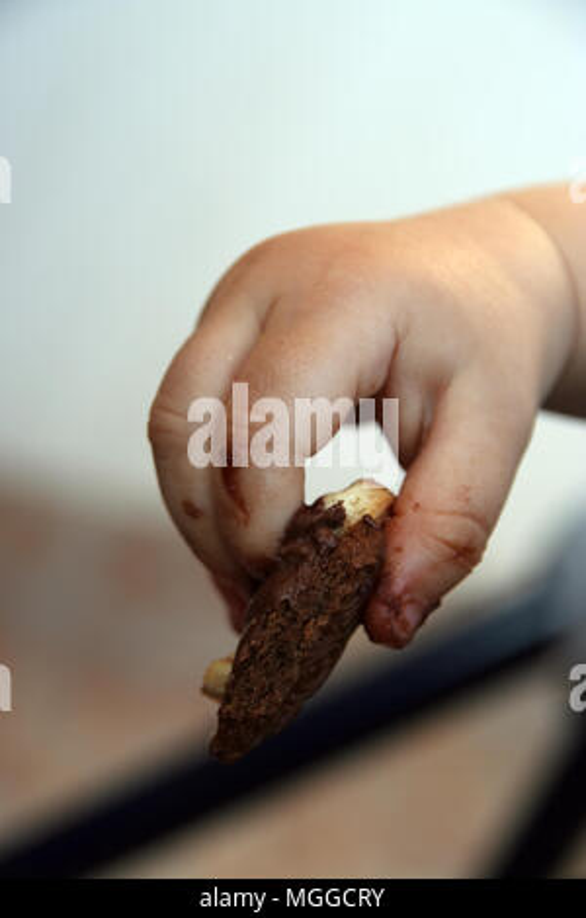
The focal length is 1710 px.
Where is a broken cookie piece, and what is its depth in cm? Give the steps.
Pixel: (299, 616)
Edge pixels: (221, 758), (374, 483)
Span in the image = √((374 - 221)² + (758 - 483)²) = 315 px
Real span ≈ 4.7 cm
Depth = focal length · real span / span in the image = 1710 · 4.7 / 315 = 25.5 cm
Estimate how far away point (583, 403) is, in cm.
33.2
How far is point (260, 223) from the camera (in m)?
0.301
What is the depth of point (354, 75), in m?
0.315
